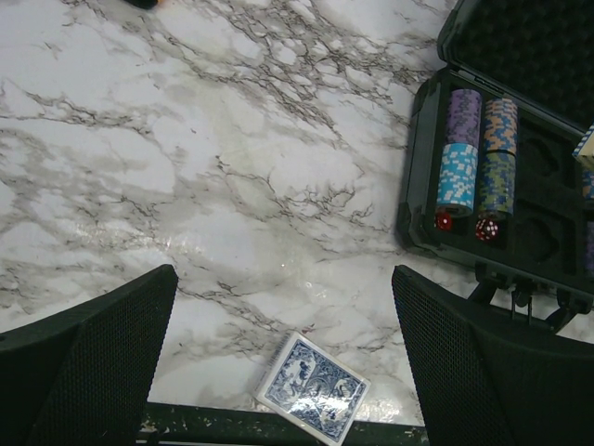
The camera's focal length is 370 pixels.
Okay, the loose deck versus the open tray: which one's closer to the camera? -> the loose deck
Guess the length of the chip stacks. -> 0.07 metres
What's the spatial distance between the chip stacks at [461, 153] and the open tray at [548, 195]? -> 0.14 metres
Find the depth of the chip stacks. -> 0.37 metres
